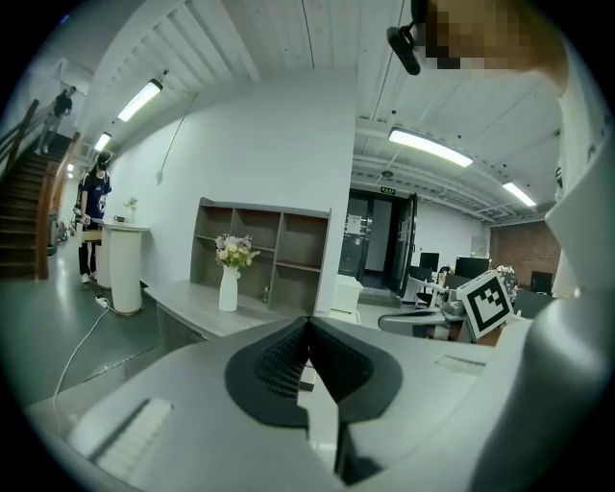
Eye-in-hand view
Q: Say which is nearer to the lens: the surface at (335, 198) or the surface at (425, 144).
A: the surface at (335, 198)
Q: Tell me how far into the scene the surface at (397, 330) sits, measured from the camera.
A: 17.5 centimeters
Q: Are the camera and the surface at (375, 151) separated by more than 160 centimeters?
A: yes
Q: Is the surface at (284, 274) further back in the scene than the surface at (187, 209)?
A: no
